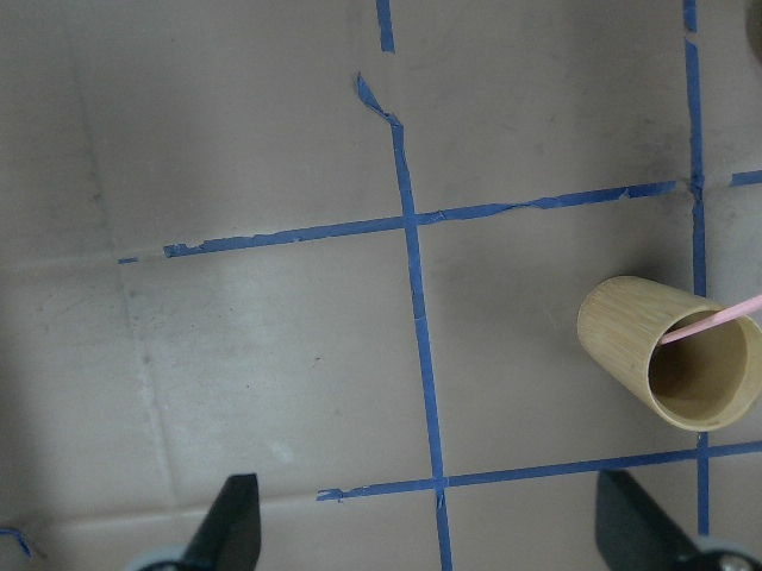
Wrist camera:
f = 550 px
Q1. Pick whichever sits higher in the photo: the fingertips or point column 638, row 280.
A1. point column 638, row 280

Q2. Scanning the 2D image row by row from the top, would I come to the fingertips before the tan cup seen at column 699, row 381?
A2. no

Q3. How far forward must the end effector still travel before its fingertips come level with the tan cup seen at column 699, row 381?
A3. 0.235 metres

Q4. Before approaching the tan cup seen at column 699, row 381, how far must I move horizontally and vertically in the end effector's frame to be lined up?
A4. right 0.216 metres / down 0.033 metres

